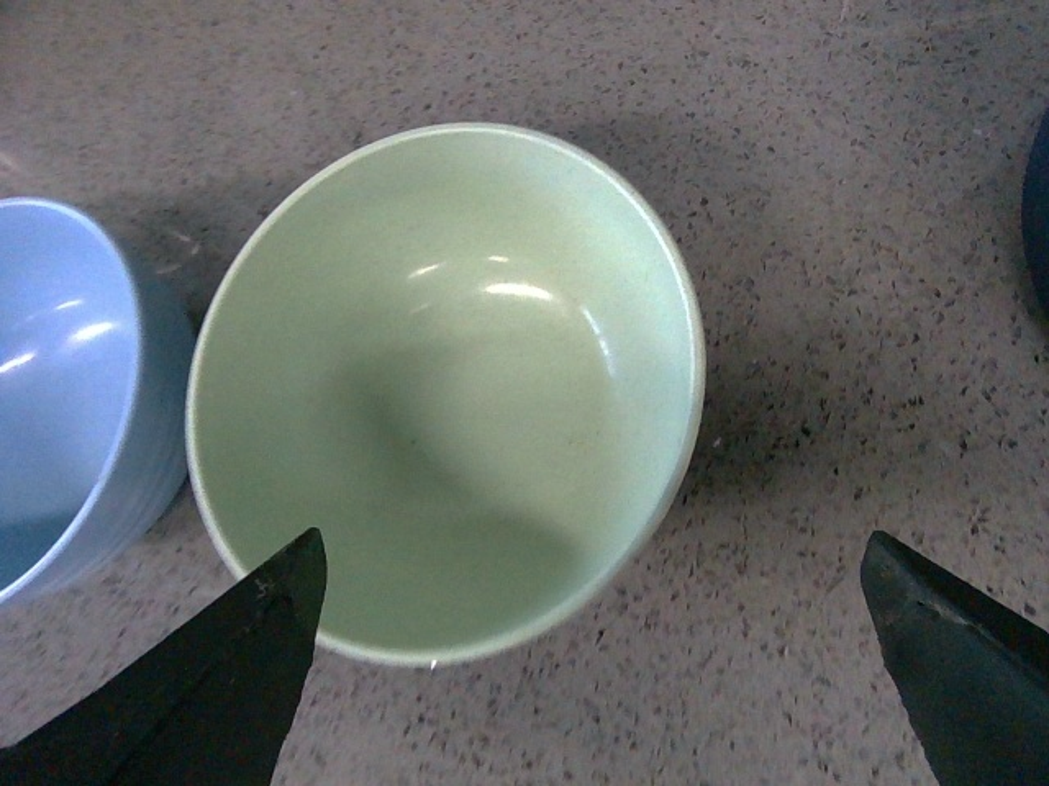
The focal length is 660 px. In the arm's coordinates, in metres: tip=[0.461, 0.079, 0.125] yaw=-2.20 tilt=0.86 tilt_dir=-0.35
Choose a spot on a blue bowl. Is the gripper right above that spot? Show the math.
Blue bowl: at (66, 395)
Spot straight below the gripper: (614, 559)
Gap right in the picture: about -0.222 m
Gap up in the picture: about 0.065 m
Picture right, in the arm's axes = (cos(yaw), sin(yaw)) = (cos(-2.20), sin(-2.20)) = (-0.589, -0.808)
Picture up, in the arm's axes = (-sin(yaw), cos(yaw)) = (0.808, -0.589)
Move = gap right * picture right + gap up * picture up = -0.222 * (-0.589, -0.808) + 0.065 * (0.808, -0.589) = (0.183, 0.141) m
New position = tip + move = (0.461, 0.079) + (0.183, 0.141) = (0.644, 0.220) m
Length of the move = sqrt(0.183^2 + 0.141^2) = 0.231 m
Lined up (within 0.02 m)? 0.231 >= 0.02, so no
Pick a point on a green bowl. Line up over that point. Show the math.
Green bowl: at (445, 395)
Spot straight below the gripper: (614, 559)
Gap right in the picture: about -0.063 m
Gap up in the picture: about 0.054 m
Picture right, in the arm's axes = (cos(yaw), sin(yaw)) = (cos(-2.20), sin(-2.20)) = (-0.589, -0.808)
Picture up, in the arm's axes = (-sin(yaw), cos(yaw)) = (0.808, -0.589)
Move = gap right * picture right + gap up * picture up = -0.063 * (-0.589, -0.808) + 0.054 * (0.808, -0.589) = (0.081, 0.019) m
New position = tip + move = (0.461, 0.079) + (0.081, 0.019) = (0.542, 0.098) m
Length of the move = sqrt(0.081^2 + 0.019^2) = 0.083 m
Lined up before moving (within 0.02 m)? 0.083 >= 0.02, so no
